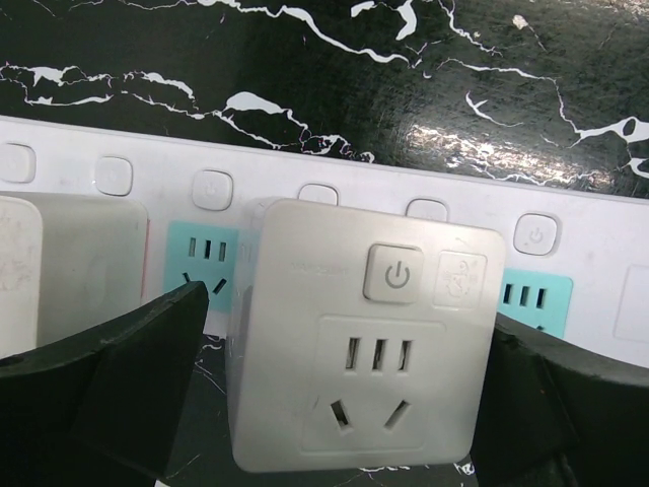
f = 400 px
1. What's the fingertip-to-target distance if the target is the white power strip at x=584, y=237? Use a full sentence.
The separation between the fingertips and the white power strip at x=584, y=237 measures 10.2 cm.
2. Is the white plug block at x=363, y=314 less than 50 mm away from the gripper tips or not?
No
